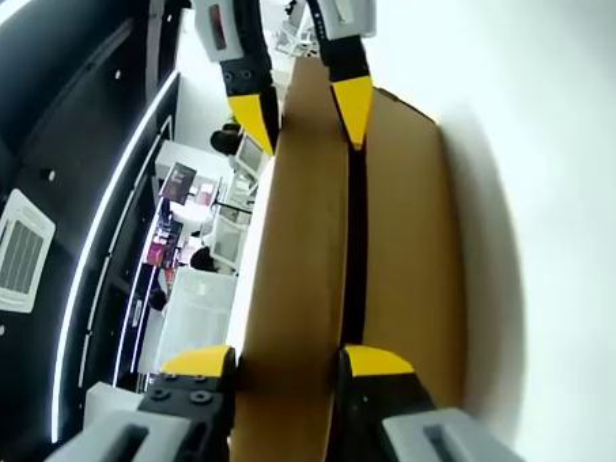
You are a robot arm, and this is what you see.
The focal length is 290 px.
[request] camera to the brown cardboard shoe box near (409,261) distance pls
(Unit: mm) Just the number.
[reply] 170
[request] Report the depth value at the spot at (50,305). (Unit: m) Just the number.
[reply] 2.235
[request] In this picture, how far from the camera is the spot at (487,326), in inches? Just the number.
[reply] 6.1
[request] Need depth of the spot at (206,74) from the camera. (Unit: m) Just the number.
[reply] 4.590
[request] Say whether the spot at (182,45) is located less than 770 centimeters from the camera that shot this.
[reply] yes
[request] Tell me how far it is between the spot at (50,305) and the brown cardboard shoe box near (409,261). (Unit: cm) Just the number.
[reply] 377.7
